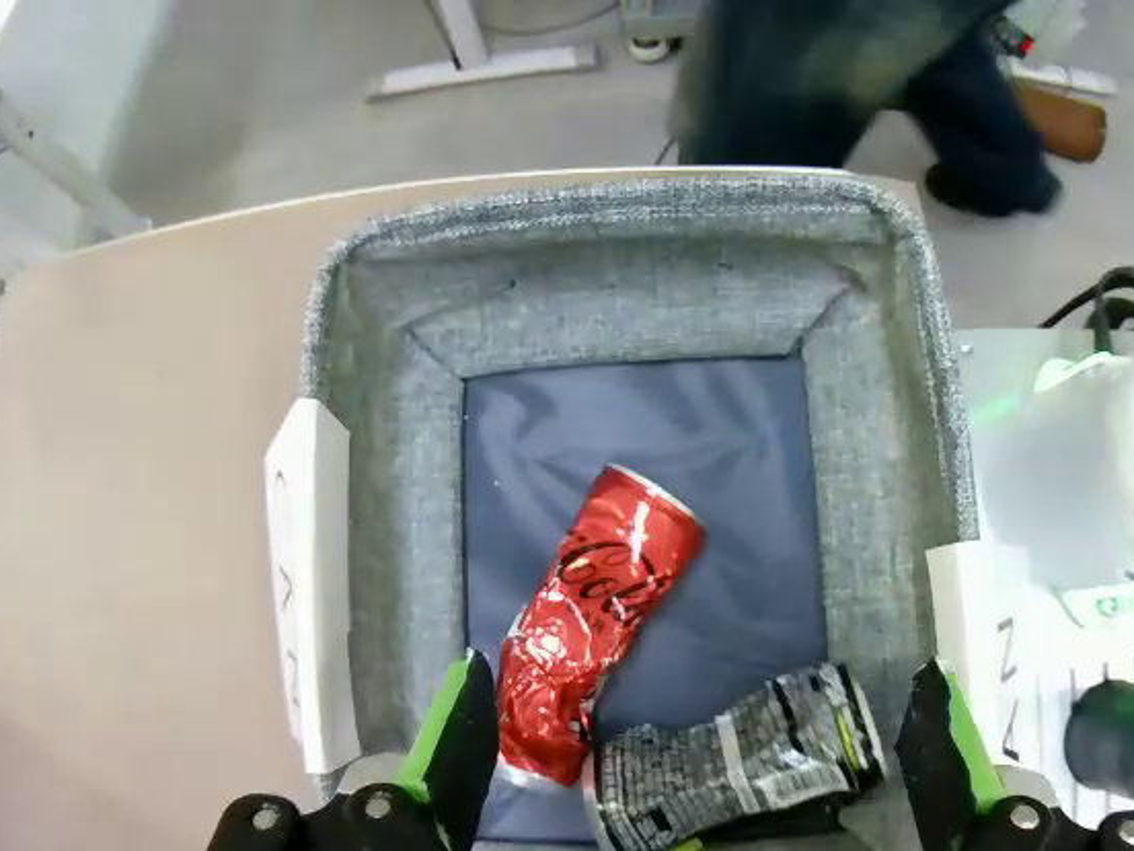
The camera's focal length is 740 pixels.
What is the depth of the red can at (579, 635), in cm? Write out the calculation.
True size ~ 12.2 cm
Edges: (510, 768), (657, 488)
Size in the image = sqrt((657 - 510)**2 + (768 - 488)**2) = 316 px
Distance = focal length * true size / size in the image = 740 * 12.2 / 316 = 28.6 cm
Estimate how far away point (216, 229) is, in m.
0.366
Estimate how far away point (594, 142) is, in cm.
131.3
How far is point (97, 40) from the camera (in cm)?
118.5
